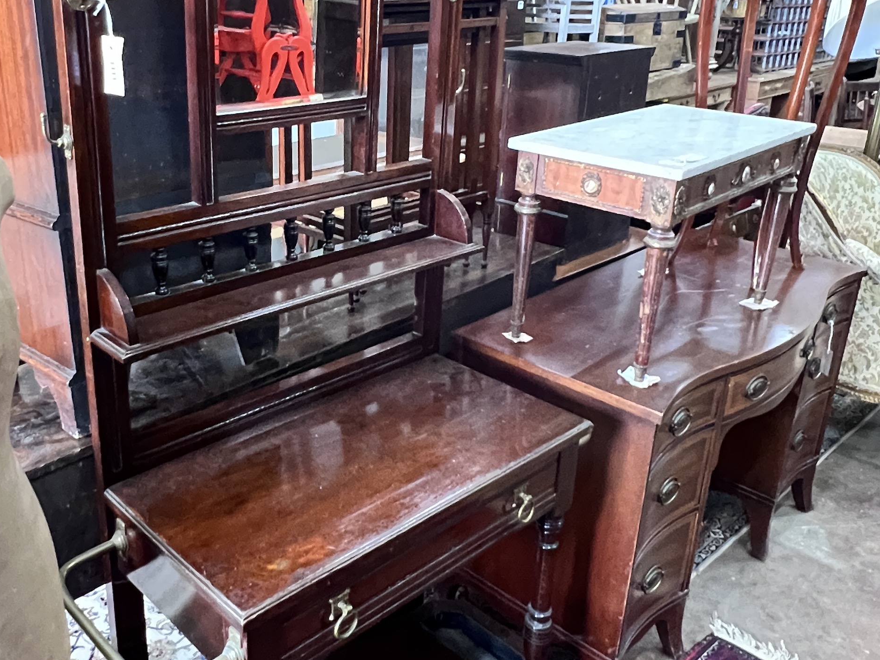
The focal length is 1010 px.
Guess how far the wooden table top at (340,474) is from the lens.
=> 5.5 ft
